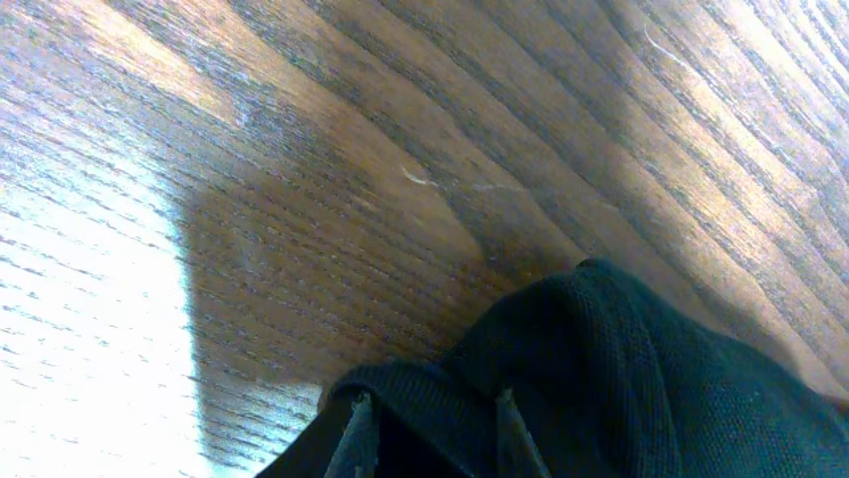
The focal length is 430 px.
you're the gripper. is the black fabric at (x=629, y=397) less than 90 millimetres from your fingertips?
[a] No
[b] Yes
[b]
